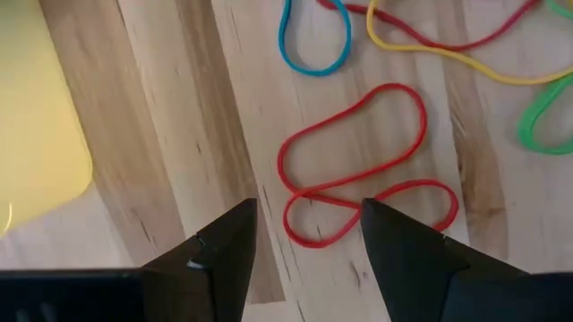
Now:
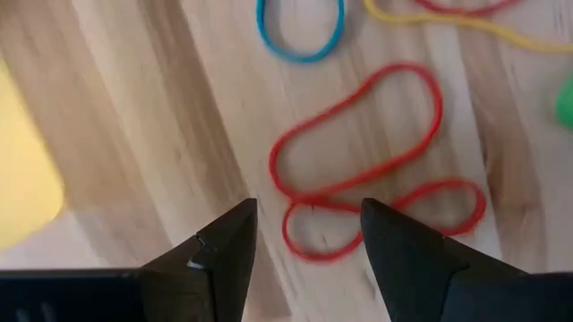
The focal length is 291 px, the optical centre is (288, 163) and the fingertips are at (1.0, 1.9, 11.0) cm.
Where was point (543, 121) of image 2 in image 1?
[509, 142]
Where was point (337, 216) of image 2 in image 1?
[333, 209]
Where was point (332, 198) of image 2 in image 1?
[329, 193]
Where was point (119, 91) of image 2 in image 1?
[153, 88]
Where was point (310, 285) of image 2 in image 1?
[303, 269]
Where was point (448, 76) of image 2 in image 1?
[433, 98]
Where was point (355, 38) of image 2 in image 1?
[358, 59]
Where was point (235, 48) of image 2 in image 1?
[257, 57]
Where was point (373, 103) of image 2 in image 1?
[370, 114]
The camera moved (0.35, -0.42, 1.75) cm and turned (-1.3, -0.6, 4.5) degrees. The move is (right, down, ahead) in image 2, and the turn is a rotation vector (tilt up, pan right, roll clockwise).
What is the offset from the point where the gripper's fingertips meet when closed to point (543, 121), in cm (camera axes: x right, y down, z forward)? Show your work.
Same point in image 1: (509, 142)
Lens distortion: small
Without the rotation = (509, 142) rotated by (1.3, 0.6, -4.5) degrees = (512, 118)
Shift in x = 512 - 543 = -31 px
Pixels from centre = 512 - 288 = 224 px
Depth = (focal length * move right - pixels from centre * move ahead) / shift = (291 * 0.35 - 224 * 1.75) / (-31) = (101.85 - 392) / (-31) = -290.15 / (-31) = 9.4 cm
Right of the camera = (x - centre x) * depth / focal length = (543 - 288) * 9.4 / 291 = 8.2 cm
Down from the camera = (y - centre y) * depth / focal length = (121 - 163) * 9.4 / 291 = -1.4 cm
Offset = (right, down, depth) - fingertips = (8.2, -1.4, 9.4) - (1.0, 1.9, 11.0) = (7.2, -3.3, -1.6) cm
Is that point where the fingertips would close? no
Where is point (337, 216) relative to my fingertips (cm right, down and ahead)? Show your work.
Same point in image 1: (333, 209)
Lens distortion: small
Without the rotation = (333, 209) rotated by (1.3, 0.6, -4.5) degrees = (339, 199)
Shift in y = 199 - 216 = -17 px
Pixels from centre = 199 - 163 = 36 px
Depth = (focal length * move down - pixels from centre * move ahead) / shift = (291 * (-0.42) - 36 * 1.75) / (-17) = (-122.22 - 63) / (-17) = -185.22 / (-17) = 10.9 cm
Right of the camera = (x - centre x) * depth / focal length = (337 - 288) * 10.9 / 291 = 1.8 cm
Down from the camera = (y - centre y) * depth / focal length = (216 - 163) * 10.9 / 291 = 2.0 cm
Offset = (right, down, depth) - fingertips = (1.8, 2.0, 10.9) - (1.0, 1.9, 11.0) = (0.8, 0.1, -0.1) cm
Is that point where the fingertips would close? yes
